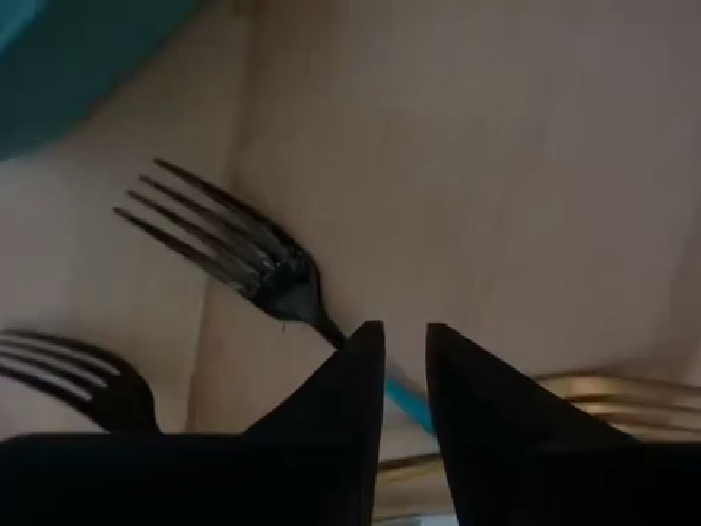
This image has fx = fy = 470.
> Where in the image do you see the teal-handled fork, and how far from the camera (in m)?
<227, 252>, 0.13 m
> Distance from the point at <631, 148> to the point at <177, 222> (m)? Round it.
0.12
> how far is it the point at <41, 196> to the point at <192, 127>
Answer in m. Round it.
0.05
